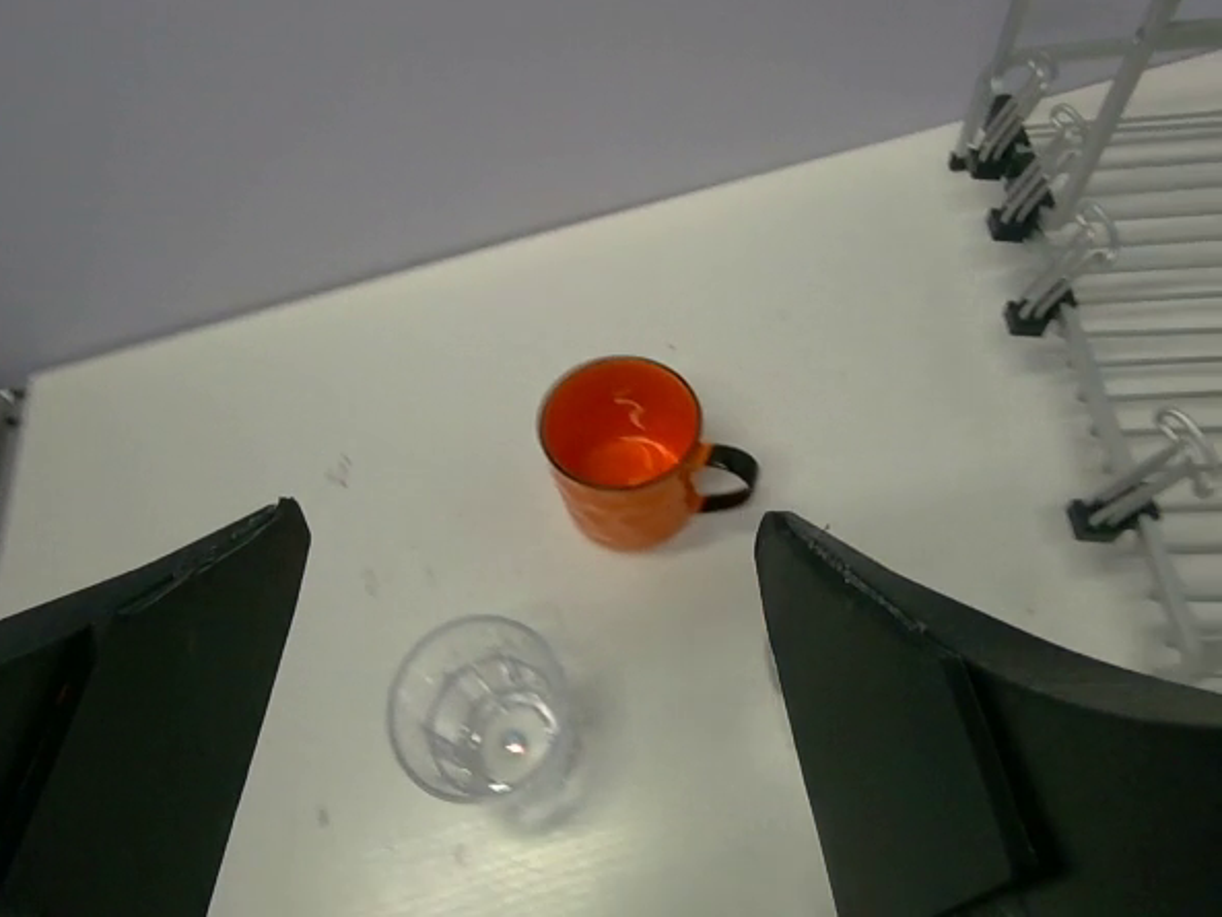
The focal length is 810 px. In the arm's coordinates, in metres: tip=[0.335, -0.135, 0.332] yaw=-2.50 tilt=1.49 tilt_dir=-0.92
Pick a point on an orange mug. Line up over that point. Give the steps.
Orange mug: at (619, 444)
Spot straight below the gripper: (627, 822)
Offset right in the image ≈ 0.003 m
Offset up in the image ≈ 0.215 m
Image right, in the arm's axes = (cos(yaw), sin(yaw)) = (cos(-2.50), sin(-2.50)) = (-0.801, -0.598)
Image up, in the arm's axes = (-sin(yaw), cos(yaw)) = (0.598, -0.801)
Move = offset right * image right + offset up * image up = 0.003 * (-0.801, -0.598) + 0.215 * (0.598, -0.801) = (0.126, -0.174) m
Goal = tip + move = (0.335, -0.135) + (0.126, -0.174) = (0.461, -0.309) m
Length of the move = sqrt(0.126^2 + (-0.174)^2) = 0.215 m
Lined up already (within 0.02 m)? 0.215 >= 0.02, so no
